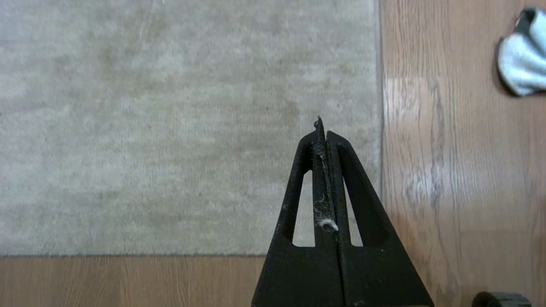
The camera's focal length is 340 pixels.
measured depth of the cloth located at (543, 53): 58 centimetres
depth to pixel (145, 57): 68 centimetres
pixel (371, 167) camera distance: 61 centimetres
pixel (488, 25) depth estimate: 64 centimetres
measured depth of pixel (441, 94): 63 centimetres
